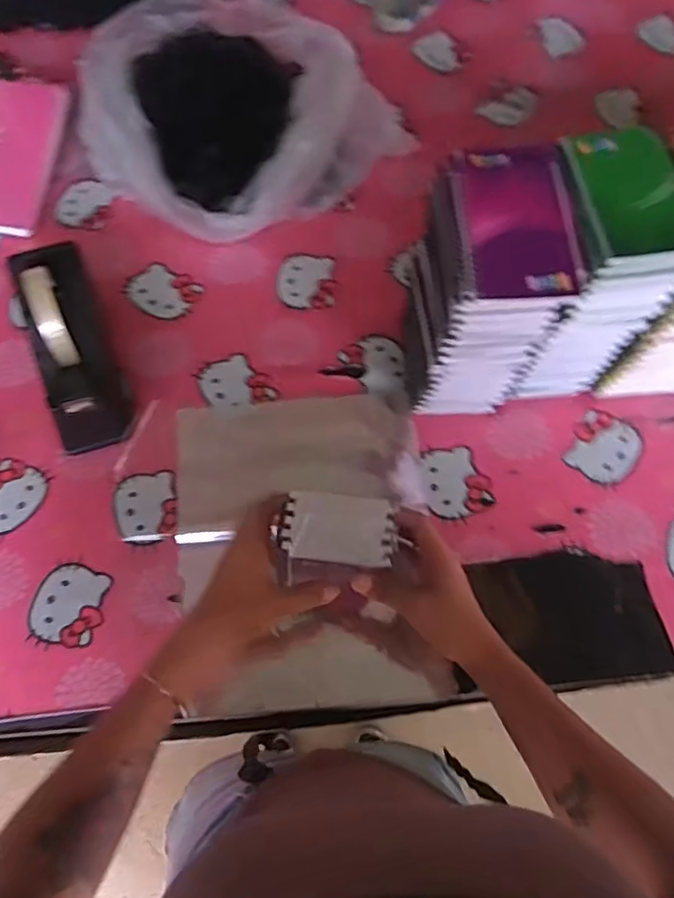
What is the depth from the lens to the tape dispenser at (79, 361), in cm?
62.4
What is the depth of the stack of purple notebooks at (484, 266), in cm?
57.4
